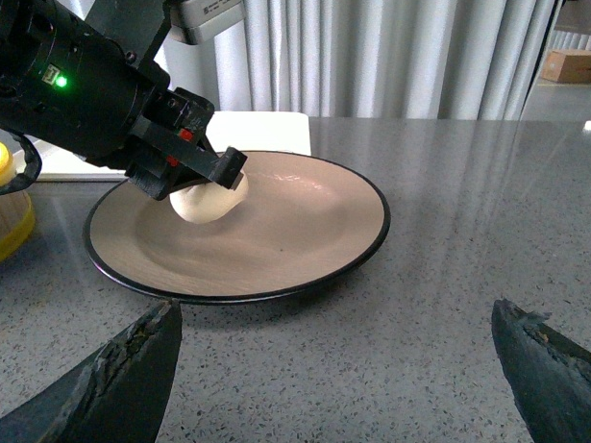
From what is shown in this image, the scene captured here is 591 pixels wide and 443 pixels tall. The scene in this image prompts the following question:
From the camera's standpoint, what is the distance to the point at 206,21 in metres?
0.213

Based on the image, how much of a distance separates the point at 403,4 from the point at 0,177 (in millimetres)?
625

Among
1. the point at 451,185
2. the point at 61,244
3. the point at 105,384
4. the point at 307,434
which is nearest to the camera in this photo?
the point at 105,384

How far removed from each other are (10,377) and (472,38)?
751mm

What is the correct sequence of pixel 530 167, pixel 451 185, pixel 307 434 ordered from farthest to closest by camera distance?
pixel 530 167 → pixel 451 185 → pixel 307 434

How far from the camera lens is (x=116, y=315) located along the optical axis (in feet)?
0.860

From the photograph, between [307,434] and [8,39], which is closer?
[8,39]

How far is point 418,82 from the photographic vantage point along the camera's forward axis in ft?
2.269

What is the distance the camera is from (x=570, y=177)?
471mm

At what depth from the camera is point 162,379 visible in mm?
89

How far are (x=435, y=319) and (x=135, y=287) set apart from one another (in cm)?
19.2

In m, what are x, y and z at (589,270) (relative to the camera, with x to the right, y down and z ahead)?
(0.238, 0.040, 0.305)

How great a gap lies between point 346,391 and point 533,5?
27.14 inches

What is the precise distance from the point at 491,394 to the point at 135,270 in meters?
0.218

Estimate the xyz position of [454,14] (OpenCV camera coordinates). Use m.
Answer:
(0.258, -0.337, 0.620)

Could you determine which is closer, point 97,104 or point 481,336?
point 97,104

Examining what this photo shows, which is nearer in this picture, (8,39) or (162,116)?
(8,39)

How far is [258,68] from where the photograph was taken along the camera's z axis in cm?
68.5

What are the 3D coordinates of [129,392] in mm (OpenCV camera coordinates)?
(-33, 34, 75)

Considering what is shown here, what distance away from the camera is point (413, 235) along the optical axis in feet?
1.152

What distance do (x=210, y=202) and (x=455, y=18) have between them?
583 millimetres

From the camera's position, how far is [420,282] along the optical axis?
29.3 centimetres

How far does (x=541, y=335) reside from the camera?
0.268ft
